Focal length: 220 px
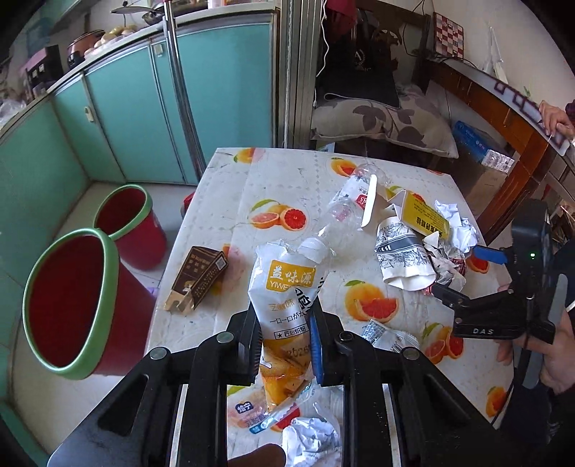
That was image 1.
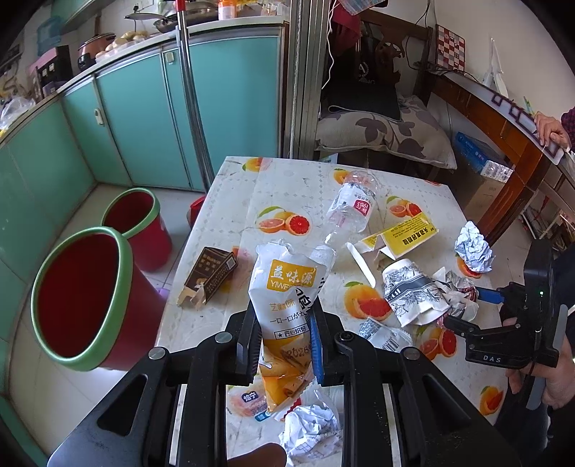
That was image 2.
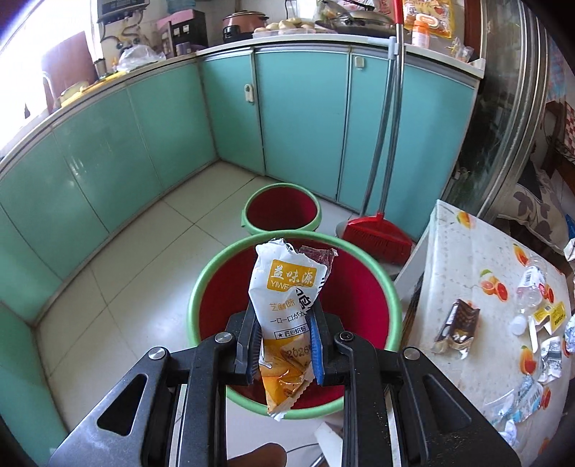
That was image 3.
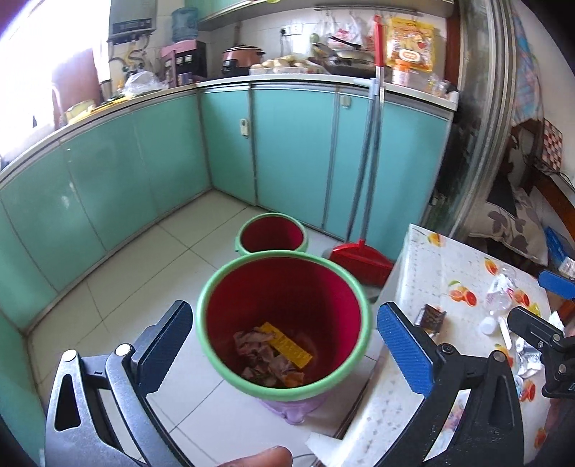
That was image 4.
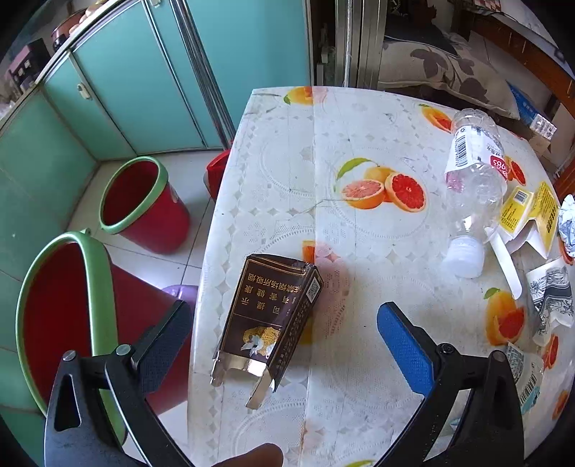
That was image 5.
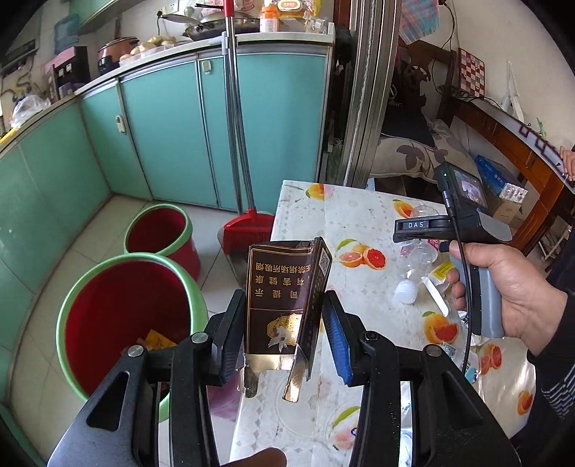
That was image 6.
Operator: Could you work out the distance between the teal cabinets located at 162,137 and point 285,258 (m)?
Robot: 0.935 meters.
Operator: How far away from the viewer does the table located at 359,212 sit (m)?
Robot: 0.394 meters.
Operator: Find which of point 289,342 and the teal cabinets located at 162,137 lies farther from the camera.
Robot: The teal cabinets located at 162,137.
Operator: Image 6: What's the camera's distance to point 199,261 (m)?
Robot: 0.807 meters.
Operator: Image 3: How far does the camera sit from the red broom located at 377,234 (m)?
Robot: 0.729 meters.
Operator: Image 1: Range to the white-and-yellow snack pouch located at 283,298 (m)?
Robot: 0.090 meters.
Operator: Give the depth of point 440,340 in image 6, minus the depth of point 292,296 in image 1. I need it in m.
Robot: 0.138 meters.
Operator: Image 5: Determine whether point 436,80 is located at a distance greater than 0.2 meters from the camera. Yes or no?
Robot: Yes.
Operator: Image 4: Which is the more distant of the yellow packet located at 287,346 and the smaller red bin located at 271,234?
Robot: The smaller red bin.
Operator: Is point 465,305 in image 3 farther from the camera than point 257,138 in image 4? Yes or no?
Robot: No.
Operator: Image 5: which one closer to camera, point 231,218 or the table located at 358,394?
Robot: The table located at 358,394.
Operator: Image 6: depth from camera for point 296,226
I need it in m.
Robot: 0.366 meters.
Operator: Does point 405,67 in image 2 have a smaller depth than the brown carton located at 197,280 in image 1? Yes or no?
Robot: No.
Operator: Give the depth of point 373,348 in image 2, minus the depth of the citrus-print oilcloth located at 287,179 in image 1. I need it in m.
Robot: -0.294 meters.
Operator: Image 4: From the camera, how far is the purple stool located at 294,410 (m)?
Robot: 0.427 meters.
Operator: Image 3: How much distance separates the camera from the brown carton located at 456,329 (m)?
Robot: 0.204 meters.
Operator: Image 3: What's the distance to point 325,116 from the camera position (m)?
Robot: 0.753 meters.
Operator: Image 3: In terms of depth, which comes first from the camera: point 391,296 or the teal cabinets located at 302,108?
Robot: Point 391,296.
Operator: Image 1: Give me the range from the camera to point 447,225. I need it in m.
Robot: 0.256 meters.
